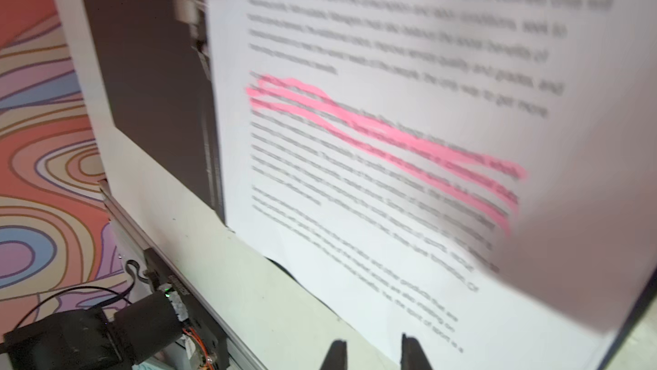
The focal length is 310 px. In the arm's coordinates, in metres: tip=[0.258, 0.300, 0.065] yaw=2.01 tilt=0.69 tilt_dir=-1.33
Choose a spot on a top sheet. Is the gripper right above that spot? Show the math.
Top sheet: at (491, 81)
Going straight down, the gripper lands at: (443, 273)
Error right in the picture ≈ 0.013 m
Error up in the picture ≈ 0.075 m
Picture right, in the arm's axes = (cos(yaw), sin(yaw)) = (cos(2.01), sin(2.01)) = (-0.425, 0.905)
Picture up, in the arm's axes = (-sin(yaw), cos(yaw)) = (-0.905, -0.425)
Move = error right × picture right + error up × picture up = 0.013 × (-0.425, 0.905) + 0.075 × (-0.905, -0.425) = (-0.073, -0.020) m
Goal = tip + move = (0.258, 0.300) + (-0.073, -0.020) = (0.185, 0.280) m
Length of the move = √((-0.073)² + (-0.020)²) = 0.076 m
Lined up (within 0.02 m)? 0.076 ≥ 0.02, so no
